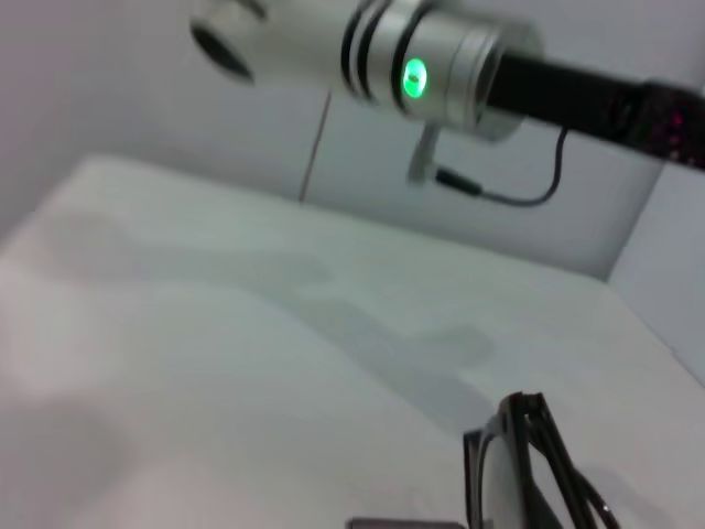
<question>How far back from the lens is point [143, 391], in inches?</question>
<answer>13.2 inches</answer>
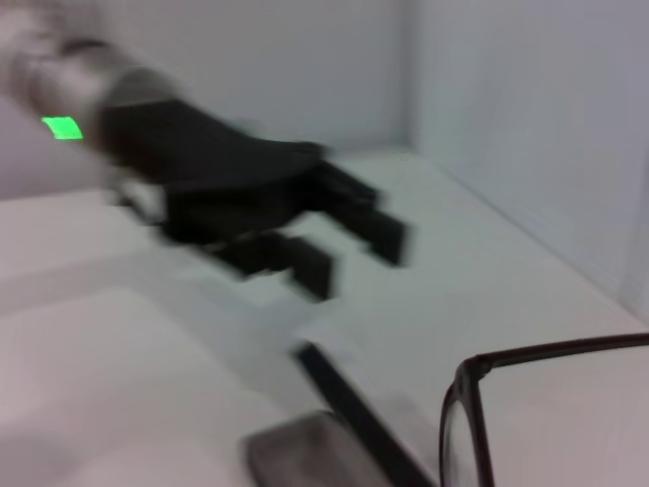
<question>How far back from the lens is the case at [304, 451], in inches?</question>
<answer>14.6 inches</answer>
